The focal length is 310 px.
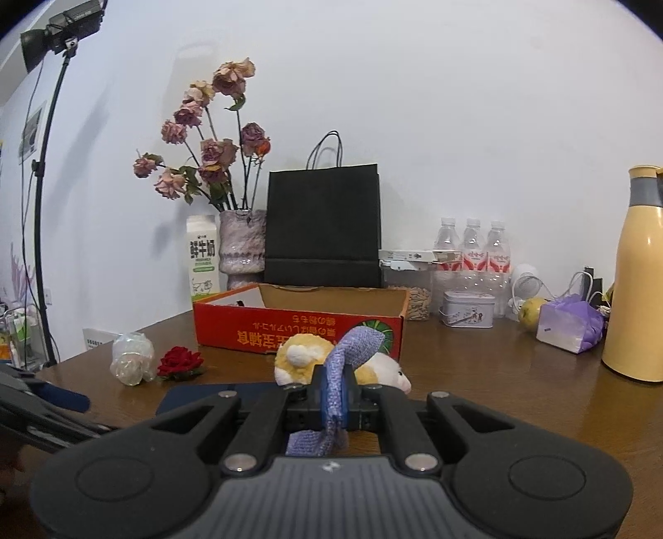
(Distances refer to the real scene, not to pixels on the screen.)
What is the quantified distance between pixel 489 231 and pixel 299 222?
44.7 cm

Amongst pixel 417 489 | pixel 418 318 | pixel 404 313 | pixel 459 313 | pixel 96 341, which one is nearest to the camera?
pixel 417 489

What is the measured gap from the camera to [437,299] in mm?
662

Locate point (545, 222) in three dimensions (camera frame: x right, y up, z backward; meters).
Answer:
(0.536, 0.193, -0.624)

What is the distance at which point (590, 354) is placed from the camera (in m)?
0.39

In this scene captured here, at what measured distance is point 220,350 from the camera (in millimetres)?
456

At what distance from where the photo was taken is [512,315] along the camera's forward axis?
0.64 m

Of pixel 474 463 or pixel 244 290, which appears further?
pixel 244 290

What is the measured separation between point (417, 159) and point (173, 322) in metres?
0.68

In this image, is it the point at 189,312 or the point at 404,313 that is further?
the point at 189,312

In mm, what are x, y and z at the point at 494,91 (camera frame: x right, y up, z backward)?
(422, 540, -584)

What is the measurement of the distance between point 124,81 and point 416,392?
1.45 meters

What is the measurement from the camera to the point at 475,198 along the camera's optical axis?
2.160 ft

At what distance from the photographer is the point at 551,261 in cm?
63.7

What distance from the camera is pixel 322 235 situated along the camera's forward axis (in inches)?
25.28

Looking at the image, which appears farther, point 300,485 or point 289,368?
point 289,368

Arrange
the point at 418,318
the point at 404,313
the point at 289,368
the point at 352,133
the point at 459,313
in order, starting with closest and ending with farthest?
the point at 289,368 → the point at 404,313 → the point at 459,313 → the point at 418,318 → the point at 352,133

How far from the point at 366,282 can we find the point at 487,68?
68.0cm

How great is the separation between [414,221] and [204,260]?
19.68 inches

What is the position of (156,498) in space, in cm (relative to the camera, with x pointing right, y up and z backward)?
(-3.1, -3.5, -3.9)

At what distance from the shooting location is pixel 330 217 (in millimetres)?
631

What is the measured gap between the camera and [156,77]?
2.525 ft

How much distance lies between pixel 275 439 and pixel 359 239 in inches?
22.70
